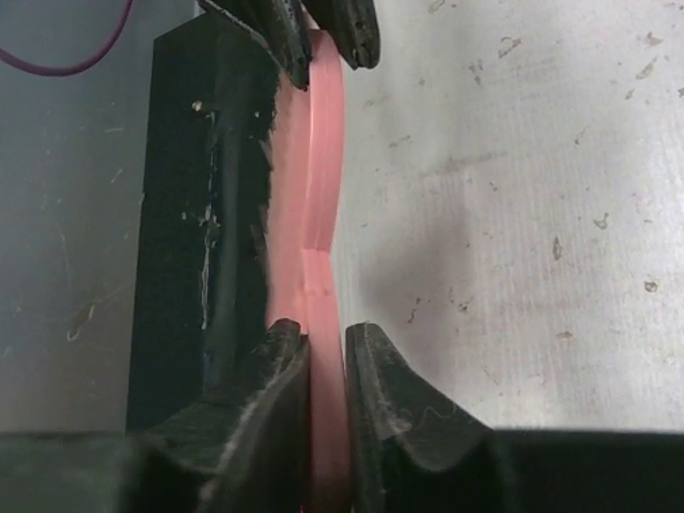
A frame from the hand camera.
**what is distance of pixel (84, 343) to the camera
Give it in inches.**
Depth: 17.6 in.

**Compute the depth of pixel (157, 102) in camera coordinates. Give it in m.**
0.476 m from the camera.

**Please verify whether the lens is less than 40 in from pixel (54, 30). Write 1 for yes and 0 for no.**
1

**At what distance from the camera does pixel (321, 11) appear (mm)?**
I'd say 176 mm.

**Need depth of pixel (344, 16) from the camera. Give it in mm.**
I'd estimate 171 mm.

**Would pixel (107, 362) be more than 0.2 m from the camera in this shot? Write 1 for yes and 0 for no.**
1

